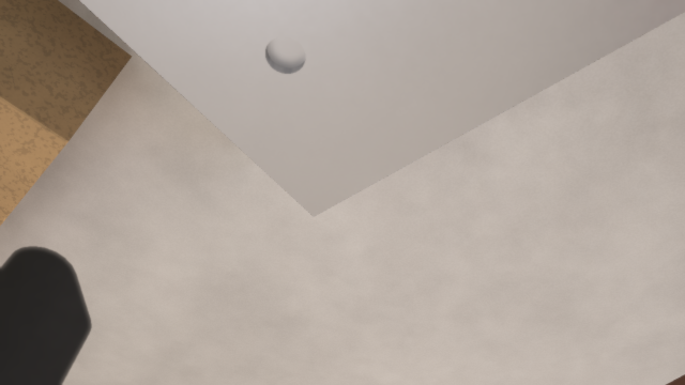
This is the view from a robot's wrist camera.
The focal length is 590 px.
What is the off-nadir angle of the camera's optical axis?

About 41°.

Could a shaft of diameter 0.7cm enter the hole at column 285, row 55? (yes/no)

Yes.

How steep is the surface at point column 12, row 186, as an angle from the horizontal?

About 0°.

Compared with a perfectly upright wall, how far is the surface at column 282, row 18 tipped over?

About 90°.

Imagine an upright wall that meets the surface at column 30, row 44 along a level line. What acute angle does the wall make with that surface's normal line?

About 90°.

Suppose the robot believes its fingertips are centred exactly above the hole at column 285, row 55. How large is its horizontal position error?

About 3.8cm.

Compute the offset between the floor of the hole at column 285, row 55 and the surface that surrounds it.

About 0.3cm.

